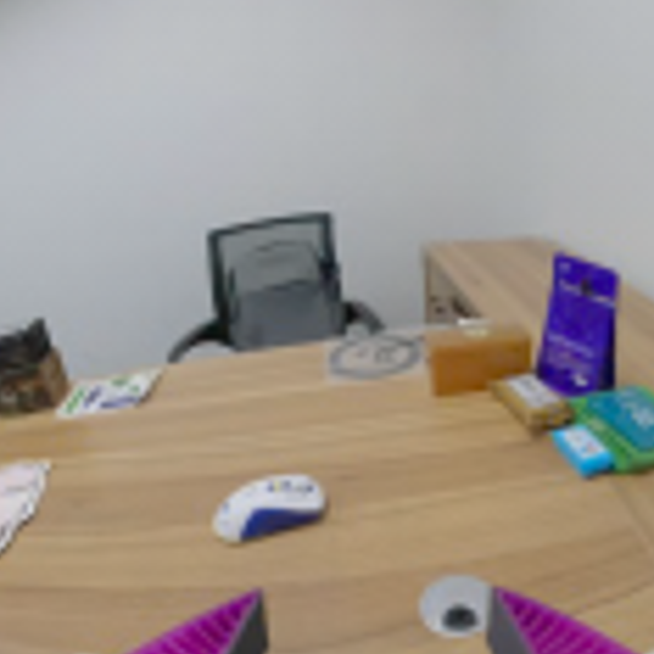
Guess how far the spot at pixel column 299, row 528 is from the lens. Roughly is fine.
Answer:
approx. 482 millimeters
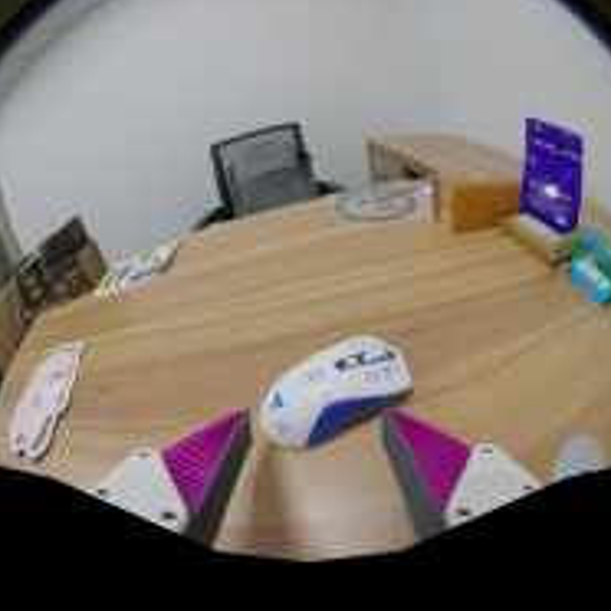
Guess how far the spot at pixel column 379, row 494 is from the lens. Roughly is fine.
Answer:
approx. 147 millimeters
